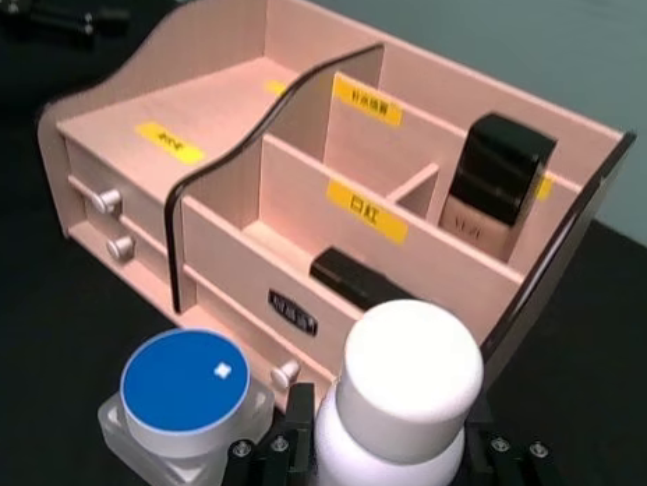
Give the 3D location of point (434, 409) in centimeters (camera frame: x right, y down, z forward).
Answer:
(2.4, 3.6, 11.9)

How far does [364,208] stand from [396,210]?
1.8 cm

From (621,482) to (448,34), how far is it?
15.33 inches

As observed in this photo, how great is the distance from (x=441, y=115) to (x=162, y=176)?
0.177 meters

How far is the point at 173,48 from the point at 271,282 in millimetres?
194

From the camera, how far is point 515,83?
0.475 metres

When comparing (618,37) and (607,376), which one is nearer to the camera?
(607,376)

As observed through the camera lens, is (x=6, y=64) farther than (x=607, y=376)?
Yes

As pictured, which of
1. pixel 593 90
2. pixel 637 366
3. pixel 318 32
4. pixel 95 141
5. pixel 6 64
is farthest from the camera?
pixel 6 64

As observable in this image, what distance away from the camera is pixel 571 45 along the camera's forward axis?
429 millimetres

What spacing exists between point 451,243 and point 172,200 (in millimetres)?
137

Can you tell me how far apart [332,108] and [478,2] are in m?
0.221

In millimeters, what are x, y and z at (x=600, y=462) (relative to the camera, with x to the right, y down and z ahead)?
(150, 119, 288)

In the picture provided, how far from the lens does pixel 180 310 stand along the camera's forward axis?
0.326 m

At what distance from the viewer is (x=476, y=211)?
0.270 m

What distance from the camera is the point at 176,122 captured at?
0.344 m

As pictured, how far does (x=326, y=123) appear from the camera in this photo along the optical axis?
1.134ft

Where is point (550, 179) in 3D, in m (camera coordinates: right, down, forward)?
(0.114, -0.032, 0.268)

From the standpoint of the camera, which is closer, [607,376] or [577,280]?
[607,376]

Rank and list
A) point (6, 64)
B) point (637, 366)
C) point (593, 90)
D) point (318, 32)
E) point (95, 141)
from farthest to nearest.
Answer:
point (6, 64), point (593, 90), point (318, 32), point (637, 366), point (95, 141)

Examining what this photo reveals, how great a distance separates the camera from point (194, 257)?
296 millimetres

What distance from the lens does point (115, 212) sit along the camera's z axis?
1.079 ft

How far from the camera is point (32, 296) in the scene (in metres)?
0.333
